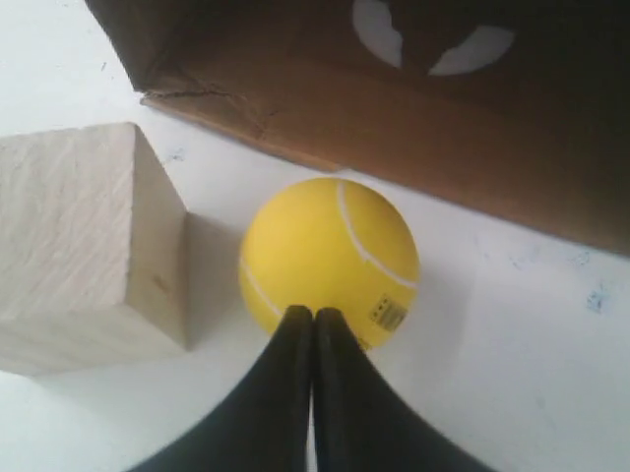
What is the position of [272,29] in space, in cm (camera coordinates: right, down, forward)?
(-2.2, -9.9, 25.8)

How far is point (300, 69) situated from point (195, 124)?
0.196ft

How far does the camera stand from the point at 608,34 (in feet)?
0.82

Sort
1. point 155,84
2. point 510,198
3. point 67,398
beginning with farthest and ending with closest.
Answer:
1. point 155,84
2. point 510,198
3. point 67,398

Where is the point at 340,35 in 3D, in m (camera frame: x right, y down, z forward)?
(0.014, -0.095, 0.255)

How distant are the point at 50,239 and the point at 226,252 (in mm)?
73

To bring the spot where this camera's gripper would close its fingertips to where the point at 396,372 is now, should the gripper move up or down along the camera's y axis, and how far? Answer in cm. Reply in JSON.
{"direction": "down", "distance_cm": 2.4}

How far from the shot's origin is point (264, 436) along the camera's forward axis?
66 millimetres

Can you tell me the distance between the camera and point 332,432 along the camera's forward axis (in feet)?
0.23

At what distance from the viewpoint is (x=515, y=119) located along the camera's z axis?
0.23m

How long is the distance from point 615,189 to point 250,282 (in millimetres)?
163

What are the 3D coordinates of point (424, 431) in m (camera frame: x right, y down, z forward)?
(0.016, 0.031, 0.069)

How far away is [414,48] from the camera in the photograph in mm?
250

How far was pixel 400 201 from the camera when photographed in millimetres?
209

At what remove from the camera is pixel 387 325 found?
135 millimetres

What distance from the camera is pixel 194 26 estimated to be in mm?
258

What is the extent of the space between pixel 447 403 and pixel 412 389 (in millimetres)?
12

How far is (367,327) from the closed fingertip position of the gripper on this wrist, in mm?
19

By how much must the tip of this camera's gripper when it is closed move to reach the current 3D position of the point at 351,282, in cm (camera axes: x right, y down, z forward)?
(1.1, -1.4, 0.9)

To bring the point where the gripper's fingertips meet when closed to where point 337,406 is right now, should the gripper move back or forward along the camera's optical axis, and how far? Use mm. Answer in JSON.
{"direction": "back", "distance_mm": 45}

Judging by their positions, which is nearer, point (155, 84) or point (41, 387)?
point (41, 387)

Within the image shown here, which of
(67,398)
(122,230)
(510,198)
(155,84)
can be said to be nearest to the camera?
(122,230)

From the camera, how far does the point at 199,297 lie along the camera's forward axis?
0.19 meters

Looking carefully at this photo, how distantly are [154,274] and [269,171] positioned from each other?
0.270ft

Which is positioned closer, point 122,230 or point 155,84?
point 122,230

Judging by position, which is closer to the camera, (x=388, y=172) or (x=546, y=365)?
(x=546, y=365)

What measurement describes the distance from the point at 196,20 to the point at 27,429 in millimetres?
203
